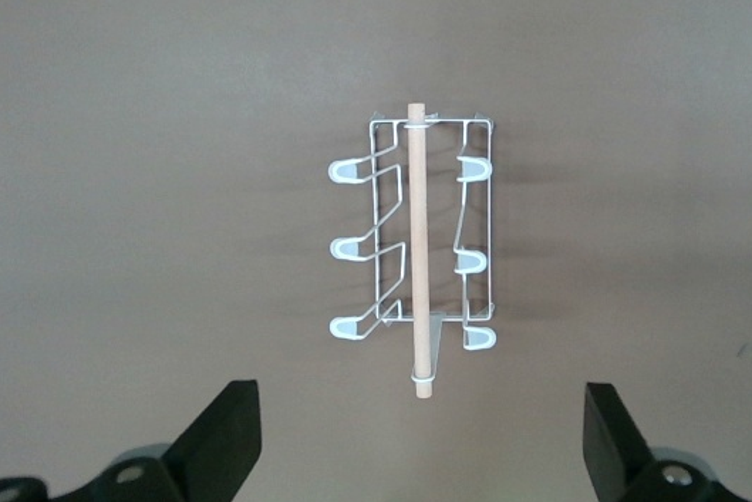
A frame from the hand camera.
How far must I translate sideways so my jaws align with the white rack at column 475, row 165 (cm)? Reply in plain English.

The left-right offset of the white rack at column 475, row 165 with respect to the end effector is 2.5 centimeters to the right.

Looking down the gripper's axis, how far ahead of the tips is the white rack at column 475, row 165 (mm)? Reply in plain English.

The fingertips would draw level with the white rack at column 475, row 165 after a forward move of 301 millimeters.

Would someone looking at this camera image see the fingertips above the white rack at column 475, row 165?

No.

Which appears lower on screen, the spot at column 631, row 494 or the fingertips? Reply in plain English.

The spot at column 631, row 494 is lower in the photo.

